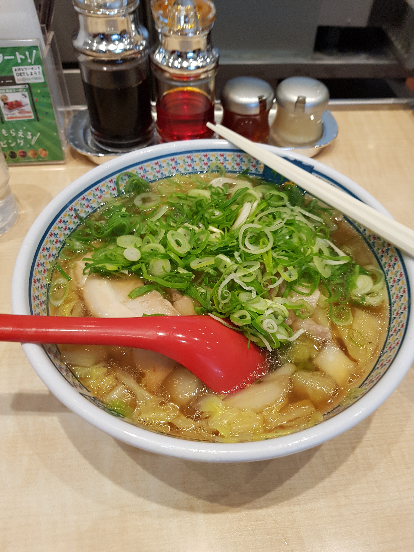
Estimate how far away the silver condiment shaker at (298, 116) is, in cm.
40.8
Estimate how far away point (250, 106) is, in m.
0.380
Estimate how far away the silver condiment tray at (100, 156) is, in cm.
42.1
